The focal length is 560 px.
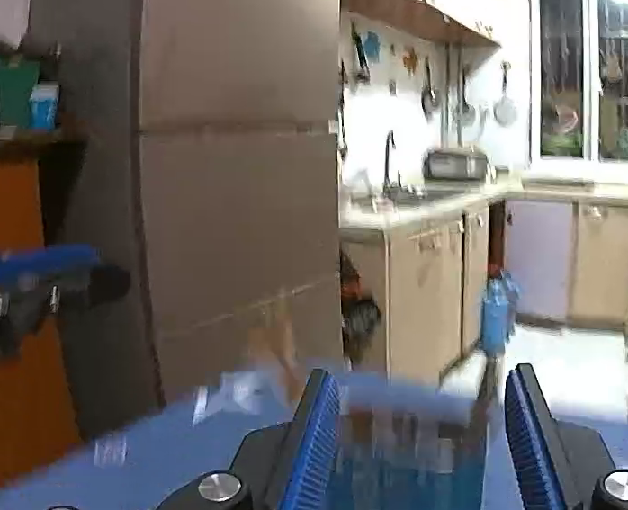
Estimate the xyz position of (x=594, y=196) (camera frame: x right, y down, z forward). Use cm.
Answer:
(144.9, -30.3, 261.8)

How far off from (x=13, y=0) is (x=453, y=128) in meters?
2.760

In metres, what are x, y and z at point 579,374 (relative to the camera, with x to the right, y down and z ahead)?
(1.202, 0.566, 2.302)

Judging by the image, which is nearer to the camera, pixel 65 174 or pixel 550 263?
pixel 65 174

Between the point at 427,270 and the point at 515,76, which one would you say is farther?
the point at 515,76

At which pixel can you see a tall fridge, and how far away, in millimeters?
(230, 129), 1052 millimeters

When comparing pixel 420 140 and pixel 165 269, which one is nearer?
pixel 165 269

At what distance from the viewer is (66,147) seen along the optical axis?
1.098 meters

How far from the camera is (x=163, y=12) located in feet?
2.905

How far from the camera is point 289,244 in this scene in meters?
1.228

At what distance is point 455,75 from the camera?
3292mm

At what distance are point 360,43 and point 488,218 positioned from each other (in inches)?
44.43

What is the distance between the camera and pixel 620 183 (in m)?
2.910

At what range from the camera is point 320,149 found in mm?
1281

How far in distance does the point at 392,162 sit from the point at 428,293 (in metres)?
0.810

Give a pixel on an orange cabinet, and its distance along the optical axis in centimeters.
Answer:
(9,425), 96.5 centimeters

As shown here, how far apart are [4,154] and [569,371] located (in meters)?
2.370

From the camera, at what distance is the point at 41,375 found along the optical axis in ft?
3.398

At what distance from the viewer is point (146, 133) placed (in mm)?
908
